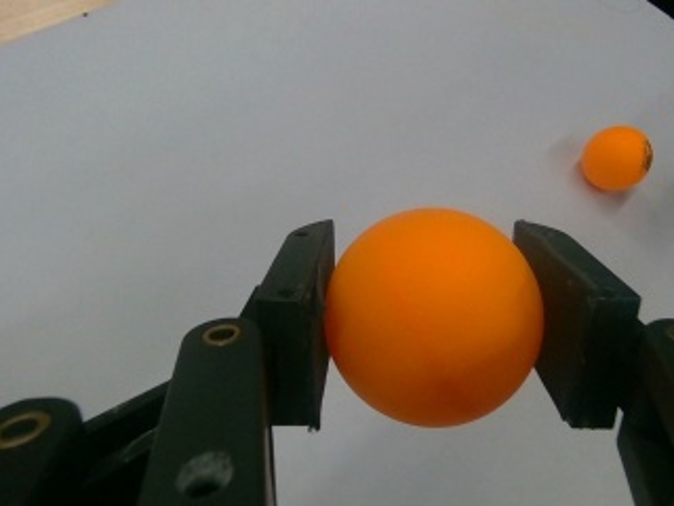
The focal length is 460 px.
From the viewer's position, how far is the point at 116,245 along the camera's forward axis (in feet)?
0.761

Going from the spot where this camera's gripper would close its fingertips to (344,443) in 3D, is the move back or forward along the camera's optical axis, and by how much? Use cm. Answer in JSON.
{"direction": "forward", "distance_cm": 9.4}

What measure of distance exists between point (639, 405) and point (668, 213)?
28.2 centimetres

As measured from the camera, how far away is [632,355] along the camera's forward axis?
72 mm

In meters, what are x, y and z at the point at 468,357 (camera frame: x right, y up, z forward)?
(0.023, -0.018, 0.078)

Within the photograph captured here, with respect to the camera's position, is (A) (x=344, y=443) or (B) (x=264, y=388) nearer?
(B) (x=264, y=388)

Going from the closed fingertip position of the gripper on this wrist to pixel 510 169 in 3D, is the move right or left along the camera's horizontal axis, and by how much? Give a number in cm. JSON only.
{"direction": "right", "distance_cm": 9.2}

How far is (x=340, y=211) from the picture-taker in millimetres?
255

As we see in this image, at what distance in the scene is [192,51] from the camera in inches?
11.43

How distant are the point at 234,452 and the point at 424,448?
0.176 metres

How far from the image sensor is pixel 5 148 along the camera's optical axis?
0.810ft

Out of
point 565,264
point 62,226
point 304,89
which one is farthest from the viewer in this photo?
point 304,89

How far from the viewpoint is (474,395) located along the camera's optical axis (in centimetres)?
8.0

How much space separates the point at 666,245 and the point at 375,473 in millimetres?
232

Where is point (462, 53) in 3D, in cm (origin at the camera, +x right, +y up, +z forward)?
(9.1, 14.5, 32.4)

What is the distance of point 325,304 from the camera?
0.092 m

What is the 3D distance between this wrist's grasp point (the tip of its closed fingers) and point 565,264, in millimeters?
36

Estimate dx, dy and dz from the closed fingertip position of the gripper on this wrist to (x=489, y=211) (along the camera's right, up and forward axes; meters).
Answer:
(0.072, 0.027, 0.158)

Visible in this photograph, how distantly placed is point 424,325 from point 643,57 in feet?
1.314

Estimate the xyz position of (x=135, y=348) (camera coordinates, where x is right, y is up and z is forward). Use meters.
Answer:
(-0.089, -0.043, 0.212)

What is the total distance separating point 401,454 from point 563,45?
0.327m

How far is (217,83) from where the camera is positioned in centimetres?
28.2

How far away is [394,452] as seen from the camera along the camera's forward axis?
0.205 meters

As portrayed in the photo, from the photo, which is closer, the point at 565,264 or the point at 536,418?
the point at 565,264

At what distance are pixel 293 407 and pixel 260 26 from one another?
290mm

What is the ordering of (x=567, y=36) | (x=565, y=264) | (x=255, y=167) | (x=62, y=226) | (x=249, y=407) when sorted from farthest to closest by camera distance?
(x=567, y=36)
(x=255, y=167)
(x=62, y=226)
(x=565, y=264)
(x=249, y=407)
